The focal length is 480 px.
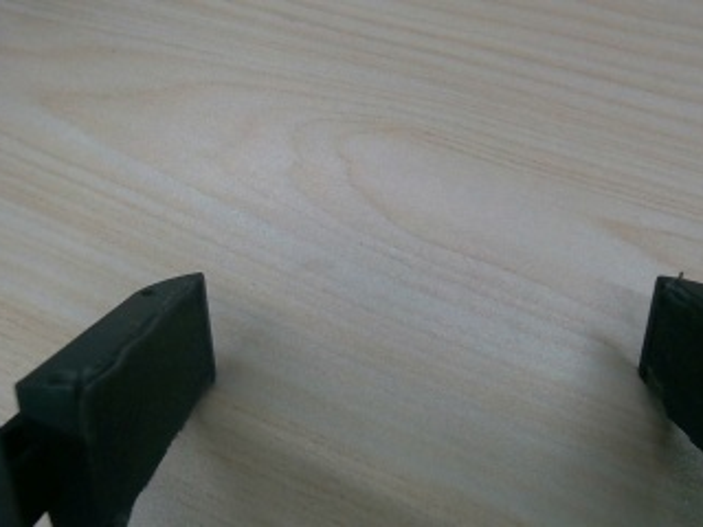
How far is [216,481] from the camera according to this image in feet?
0.302

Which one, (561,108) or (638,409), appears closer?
(638,409)

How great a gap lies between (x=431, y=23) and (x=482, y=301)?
97 millimetres

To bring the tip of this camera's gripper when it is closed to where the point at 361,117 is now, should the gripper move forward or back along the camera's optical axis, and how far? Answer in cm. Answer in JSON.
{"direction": "forward", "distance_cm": 2.2}

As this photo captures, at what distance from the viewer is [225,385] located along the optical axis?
0.330ft

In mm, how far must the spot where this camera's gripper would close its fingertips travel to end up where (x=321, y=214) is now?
31

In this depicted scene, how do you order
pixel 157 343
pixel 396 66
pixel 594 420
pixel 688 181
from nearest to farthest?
1. pixel 157 343
2. pixel 594 420
3. pixel 688 181
4. pixel 396 66

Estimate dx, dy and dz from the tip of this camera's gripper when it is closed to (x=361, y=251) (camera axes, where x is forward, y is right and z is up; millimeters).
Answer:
(2, -14, 9)

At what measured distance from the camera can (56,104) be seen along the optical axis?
0.142 metres

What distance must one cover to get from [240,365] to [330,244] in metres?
0.034

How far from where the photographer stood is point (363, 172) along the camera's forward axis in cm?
12.5

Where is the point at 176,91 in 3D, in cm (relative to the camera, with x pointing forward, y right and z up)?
(14.2, -5.1, 5.0)

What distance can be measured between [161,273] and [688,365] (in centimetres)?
10.7

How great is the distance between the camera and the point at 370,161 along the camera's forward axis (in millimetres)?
126

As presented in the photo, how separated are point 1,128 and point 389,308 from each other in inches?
4.76

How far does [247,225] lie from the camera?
0.119 metres

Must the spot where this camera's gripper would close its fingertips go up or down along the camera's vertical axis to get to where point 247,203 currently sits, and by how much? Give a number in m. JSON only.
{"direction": "up", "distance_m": 0.022}

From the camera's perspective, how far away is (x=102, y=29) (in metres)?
0.157

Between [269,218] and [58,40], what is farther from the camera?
[58,40]

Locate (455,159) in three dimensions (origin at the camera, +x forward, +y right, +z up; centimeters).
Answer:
(12.5, 2.8, 2.8)

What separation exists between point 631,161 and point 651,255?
0.029 meters

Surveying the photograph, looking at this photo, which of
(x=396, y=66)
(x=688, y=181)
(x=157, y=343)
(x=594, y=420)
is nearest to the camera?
(x=157, y=343)

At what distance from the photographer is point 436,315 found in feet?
0.344

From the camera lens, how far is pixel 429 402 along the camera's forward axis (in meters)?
0.096

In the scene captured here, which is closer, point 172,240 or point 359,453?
point 359,453

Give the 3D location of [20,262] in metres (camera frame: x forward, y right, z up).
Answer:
(0.118, -0.078, 0.000)

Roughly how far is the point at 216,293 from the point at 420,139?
6.6 centimetres
